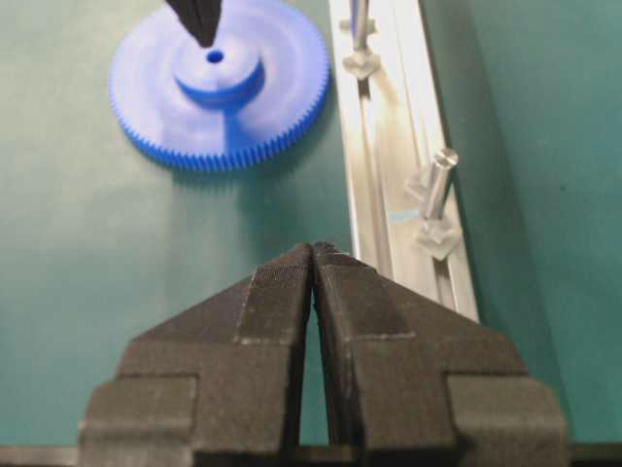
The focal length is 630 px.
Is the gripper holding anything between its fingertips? No, nothing.
Need the closer of the raised hub at (219, 68) and point (516, 307) to the camera. Reply in plain English. Point (516, 307).
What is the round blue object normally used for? It passes on turning motion by meshing with other toothed parts.
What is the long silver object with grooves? A metal rail
